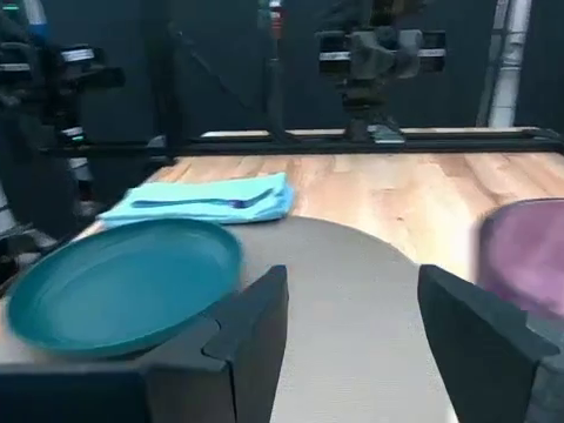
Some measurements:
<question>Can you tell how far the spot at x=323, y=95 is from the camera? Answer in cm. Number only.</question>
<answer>144.0</answer>
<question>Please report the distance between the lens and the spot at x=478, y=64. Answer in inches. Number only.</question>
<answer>55.5</answer>
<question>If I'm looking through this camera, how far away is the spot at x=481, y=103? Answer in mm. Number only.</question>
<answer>1469</answer>
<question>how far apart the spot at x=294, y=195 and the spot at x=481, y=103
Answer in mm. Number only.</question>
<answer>1264</answer>
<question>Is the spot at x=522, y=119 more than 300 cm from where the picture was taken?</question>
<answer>No.</answer>
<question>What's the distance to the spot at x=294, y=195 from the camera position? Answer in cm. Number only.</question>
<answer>56.6</answer>
